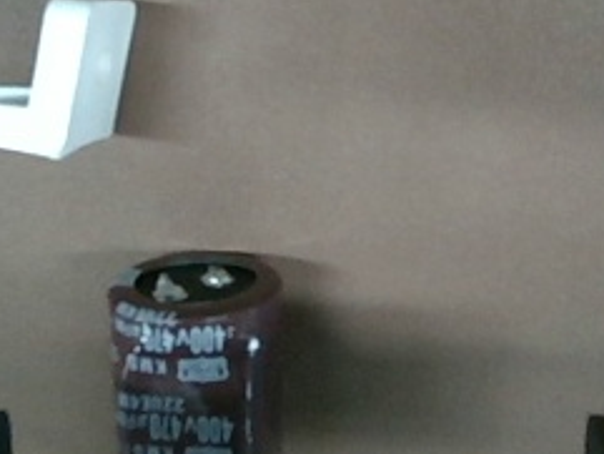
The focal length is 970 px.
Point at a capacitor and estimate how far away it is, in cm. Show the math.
Location: (196, 447)
Opposite edges: (119, 449), (279, 446)
Size in pixels = √((279 − 119)² + (449 − 446)²) = 160 px
True size ≈ 2.7 cm
Depth = focal length × true size ÷ size in pixels = 970 × 2.7 ÷ 160 = 16.4 cm
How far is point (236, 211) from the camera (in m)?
0.181
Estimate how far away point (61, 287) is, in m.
0.185
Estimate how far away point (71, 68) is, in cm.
15.1
